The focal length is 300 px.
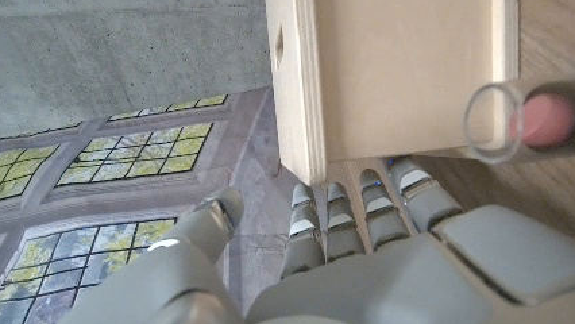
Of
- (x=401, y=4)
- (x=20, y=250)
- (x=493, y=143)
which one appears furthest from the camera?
(x=20, y=250)

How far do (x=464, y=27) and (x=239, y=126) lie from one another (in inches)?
25.57

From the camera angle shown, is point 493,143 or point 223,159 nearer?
point 493,143

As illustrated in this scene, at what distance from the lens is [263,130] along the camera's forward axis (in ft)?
2.441

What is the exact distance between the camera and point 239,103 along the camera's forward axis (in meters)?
0.835

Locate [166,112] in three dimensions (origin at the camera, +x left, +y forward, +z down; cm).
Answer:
(31.8, 82.4, -11.8)

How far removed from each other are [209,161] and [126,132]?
25.8 cm

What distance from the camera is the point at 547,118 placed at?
0.223 feet

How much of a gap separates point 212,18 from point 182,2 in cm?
7.9

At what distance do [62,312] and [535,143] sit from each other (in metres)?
0.588

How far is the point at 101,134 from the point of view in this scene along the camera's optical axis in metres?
0.776

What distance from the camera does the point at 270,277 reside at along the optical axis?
0.488 meters

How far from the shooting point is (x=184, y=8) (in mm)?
841

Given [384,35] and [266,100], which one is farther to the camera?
[266,100]

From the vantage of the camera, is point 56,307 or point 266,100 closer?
point 56,307

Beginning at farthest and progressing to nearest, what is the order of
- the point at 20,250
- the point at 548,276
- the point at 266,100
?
1. the point at 266,100
2. the point at 20,250
3. the point at 548,276

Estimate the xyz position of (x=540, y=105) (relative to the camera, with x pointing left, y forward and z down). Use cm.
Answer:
(-6.0, 6.9, -1.2)

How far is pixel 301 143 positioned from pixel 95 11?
907 millimetres

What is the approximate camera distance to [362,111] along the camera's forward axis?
14.1cm

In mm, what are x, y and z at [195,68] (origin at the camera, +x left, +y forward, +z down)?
(277, 944, -258)

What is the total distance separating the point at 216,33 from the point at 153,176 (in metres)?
0.441

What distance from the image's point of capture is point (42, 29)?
826 millimetres

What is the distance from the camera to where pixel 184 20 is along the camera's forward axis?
2.819ft
